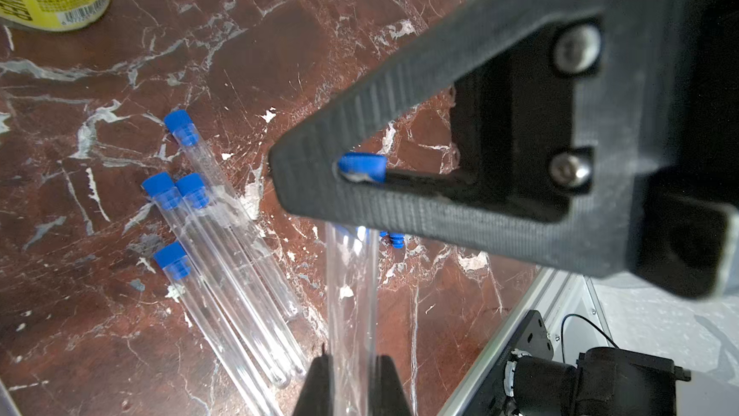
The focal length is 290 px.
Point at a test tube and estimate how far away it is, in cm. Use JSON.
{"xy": [177, 120], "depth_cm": 19.1}
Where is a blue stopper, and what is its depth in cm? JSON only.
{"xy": [171, 257], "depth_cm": 17.7}
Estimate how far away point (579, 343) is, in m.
0.48
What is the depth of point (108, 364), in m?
0.16
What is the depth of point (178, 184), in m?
0.19
